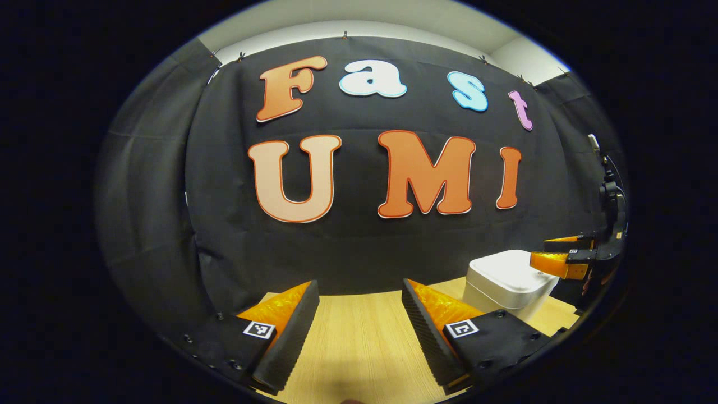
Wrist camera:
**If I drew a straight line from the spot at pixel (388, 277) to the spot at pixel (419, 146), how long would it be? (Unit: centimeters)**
54.8 cm

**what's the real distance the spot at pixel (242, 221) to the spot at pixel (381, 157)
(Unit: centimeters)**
51.5 cm

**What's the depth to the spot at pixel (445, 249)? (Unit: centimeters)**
62.2 cm

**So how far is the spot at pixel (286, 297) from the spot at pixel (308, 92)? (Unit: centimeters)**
63.3 cm

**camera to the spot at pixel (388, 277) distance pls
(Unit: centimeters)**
62.0 cm

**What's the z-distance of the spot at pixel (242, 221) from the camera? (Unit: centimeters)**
50.5 cm

